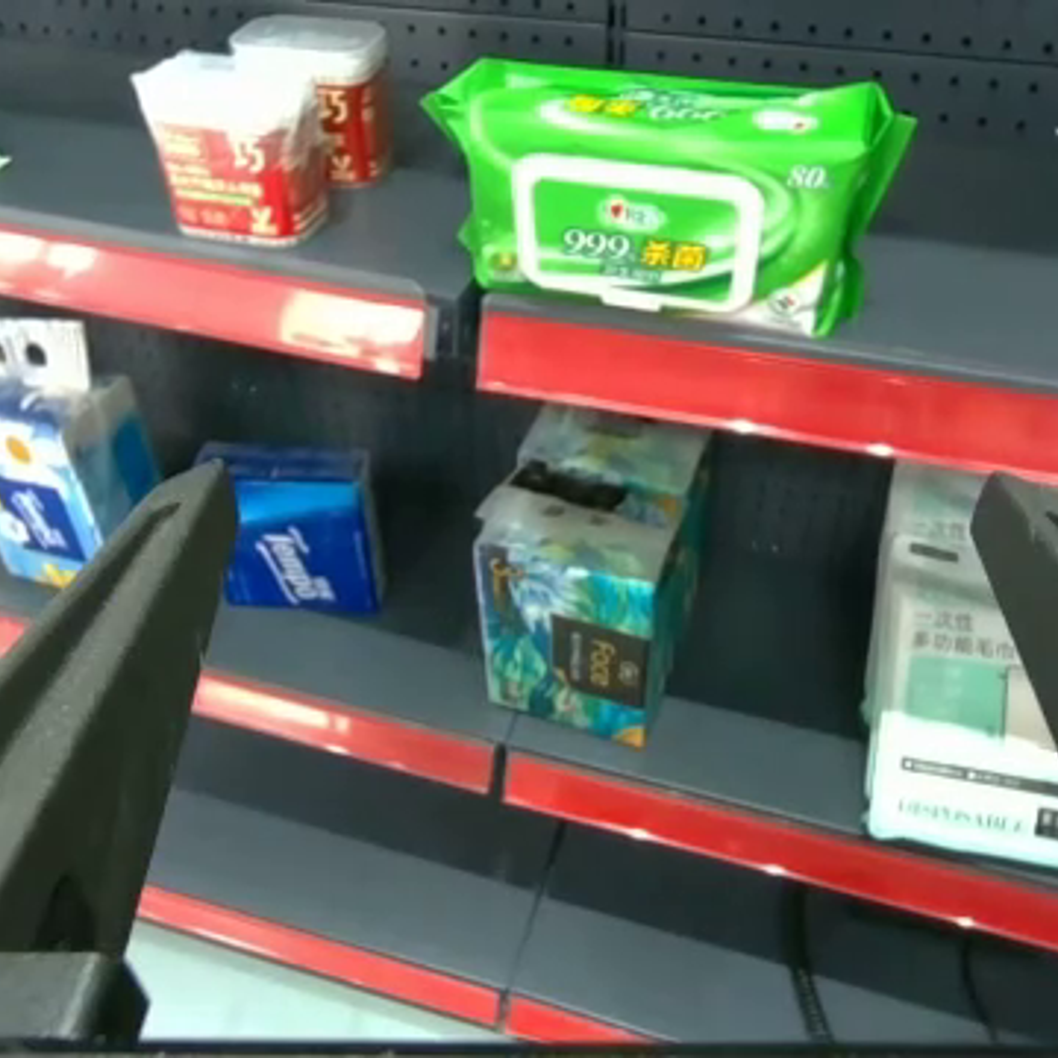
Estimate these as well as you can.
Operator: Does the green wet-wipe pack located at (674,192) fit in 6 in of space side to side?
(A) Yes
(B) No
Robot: A
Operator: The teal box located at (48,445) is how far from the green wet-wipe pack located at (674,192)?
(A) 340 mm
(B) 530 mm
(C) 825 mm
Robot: B
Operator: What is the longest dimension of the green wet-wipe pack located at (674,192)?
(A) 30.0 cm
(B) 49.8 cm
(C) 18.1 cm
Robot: C
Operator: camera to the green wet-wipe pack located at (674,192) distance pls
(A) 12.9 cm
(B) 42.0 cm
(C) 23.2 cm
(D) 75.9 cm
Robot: B
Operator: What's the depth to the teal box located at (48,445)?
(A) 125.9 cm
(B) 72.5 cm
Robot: B
